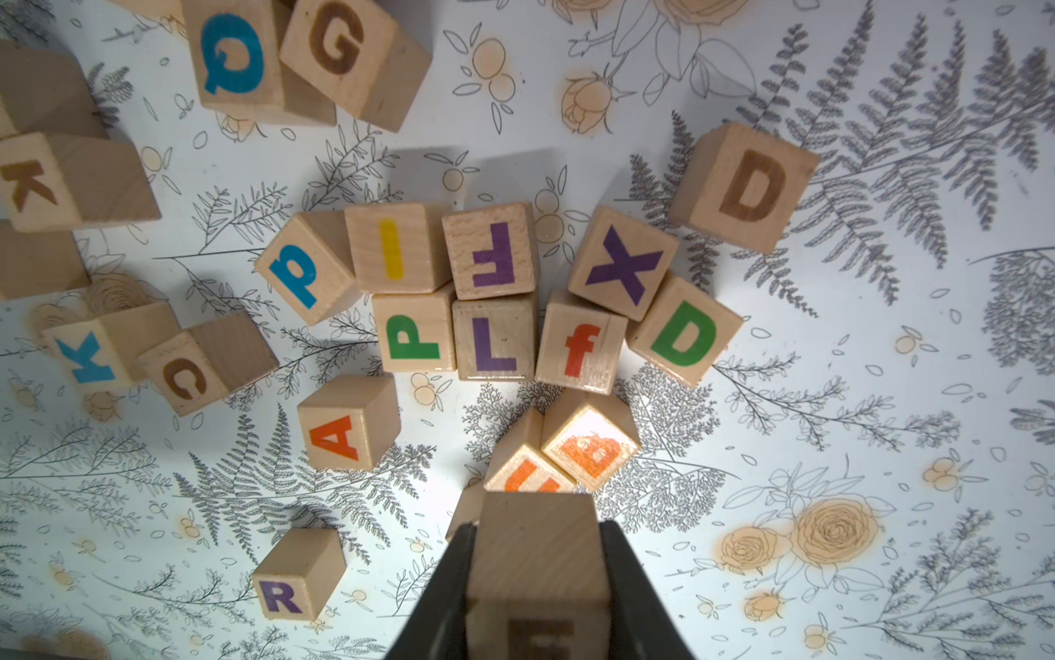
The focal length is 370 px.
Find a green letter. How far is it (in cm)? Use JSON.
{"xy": [687, 314], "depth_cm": 12.9}
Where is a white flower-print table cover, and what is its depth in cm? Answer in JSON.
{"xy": [829, 502], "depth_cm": 18.0}
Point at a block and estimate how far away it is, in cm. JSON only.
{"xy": [749, 172], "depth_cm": 11.4}
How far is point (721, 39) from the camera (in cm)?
12.9
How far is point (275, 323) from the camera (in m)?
0.176
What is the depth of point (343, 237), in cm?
14.2
